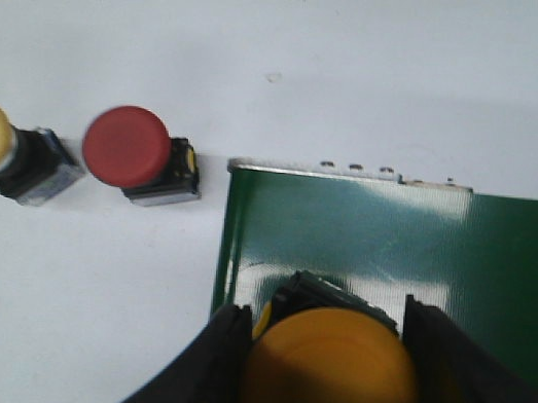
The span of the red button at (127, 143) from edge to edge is 38 mm.
